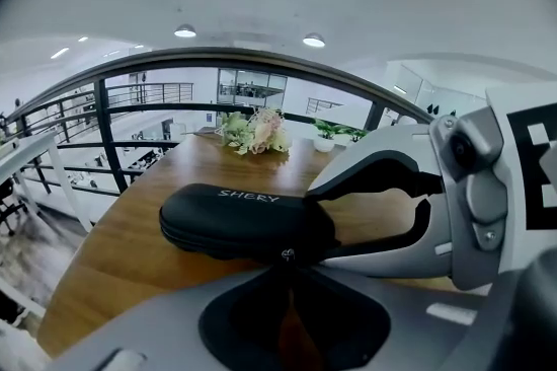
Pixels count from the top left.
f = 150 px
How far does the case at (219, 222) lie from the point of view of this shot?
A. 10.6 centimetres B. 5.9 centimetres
A
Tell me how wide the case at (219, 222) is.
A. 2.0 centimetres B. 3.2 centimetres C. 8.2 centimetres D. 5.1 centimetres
D
